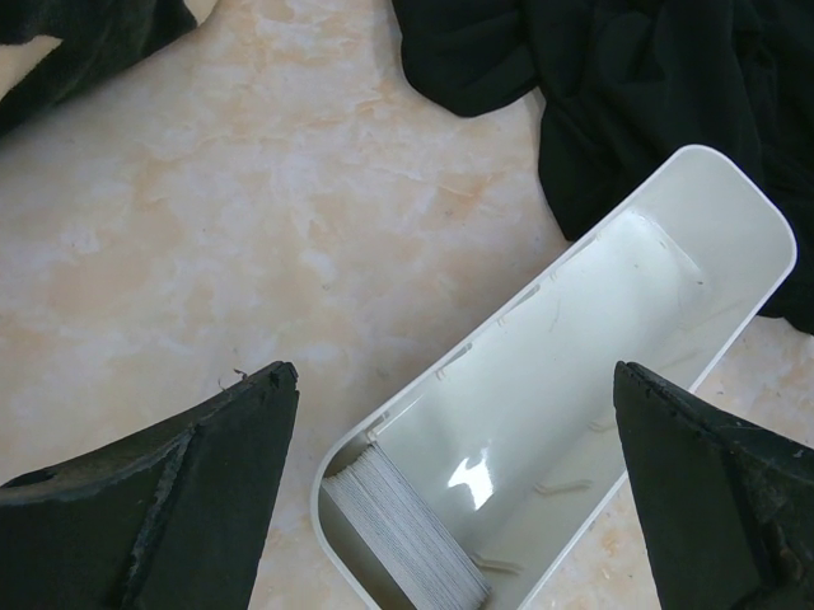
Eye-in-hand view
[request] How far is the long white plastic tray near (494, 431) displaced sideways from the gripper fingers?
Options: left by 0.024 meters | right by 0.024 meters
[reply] right by 0.024 meters
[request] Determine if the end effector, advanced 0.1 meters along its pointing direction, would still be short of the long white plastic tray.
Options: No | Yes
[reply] No
